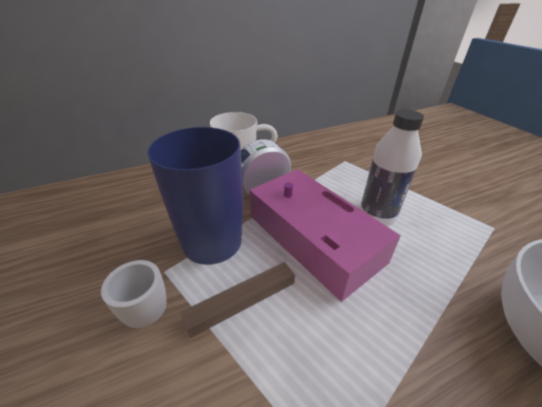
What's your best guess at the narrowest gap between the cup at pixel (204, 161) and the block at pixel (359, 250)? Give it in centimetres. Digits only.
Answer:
2.5
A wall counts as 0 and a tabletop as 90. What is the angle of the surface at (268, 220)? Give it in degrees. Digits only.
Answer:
0
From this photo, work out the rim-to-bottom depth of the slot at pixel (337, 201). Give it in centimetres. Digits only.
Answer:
0.8
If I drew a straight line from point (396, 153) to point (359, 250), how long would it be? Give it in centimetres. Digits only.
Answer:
12.3
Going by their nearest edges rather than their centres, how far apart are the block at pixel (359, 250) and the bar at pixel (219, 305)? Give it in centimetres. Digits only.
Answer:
2.2
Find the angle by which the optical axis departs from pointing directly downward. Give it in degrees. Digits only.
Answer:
51
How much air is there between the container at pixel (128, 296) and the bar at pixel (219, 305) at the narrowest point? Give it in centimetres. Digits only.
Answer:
2.1
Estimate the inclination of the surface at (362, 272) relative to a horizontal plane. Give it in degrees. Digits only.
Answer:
90
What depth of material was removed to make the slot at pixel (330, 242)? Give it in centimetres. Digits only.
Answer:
1.2
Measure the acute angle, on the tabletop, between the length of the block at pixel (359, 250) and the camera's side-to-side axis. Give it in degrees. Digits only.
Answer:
52
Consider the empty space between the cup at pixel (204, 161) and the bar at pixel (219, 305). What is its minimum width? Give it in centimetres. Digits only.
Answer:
4.7
